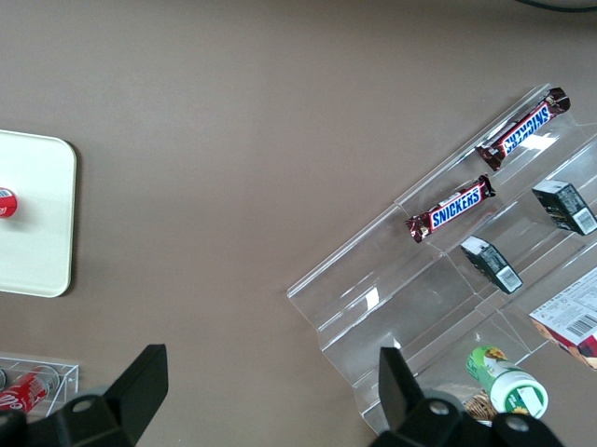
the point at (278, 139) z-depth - 0.582 m
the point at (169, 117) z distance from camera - 0.580 m
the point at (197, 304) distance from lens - 0.618 m
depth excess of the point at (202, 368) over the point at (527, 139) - 0.095 m
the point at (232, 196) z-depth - 0.596 m
